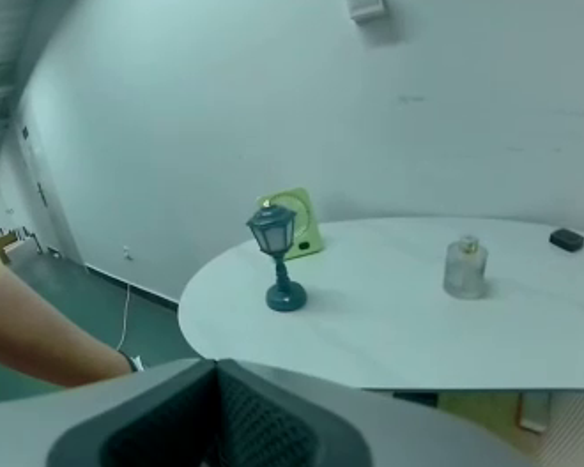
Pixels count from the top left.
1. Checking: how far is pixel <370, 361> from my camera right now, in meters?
approx. 0.371 meters
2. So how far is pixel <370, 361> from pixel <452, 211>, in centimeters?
approx. 58.0 centimeters
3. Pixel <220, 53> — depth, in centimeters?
approx. 82.4 centimeters
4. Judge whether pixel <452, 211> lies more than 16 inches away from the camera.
yes
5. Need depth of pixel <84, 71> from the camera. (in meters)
approx. 1.143 meters
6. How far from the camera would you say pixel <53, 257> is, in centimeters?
approx. 305.2 centimeters
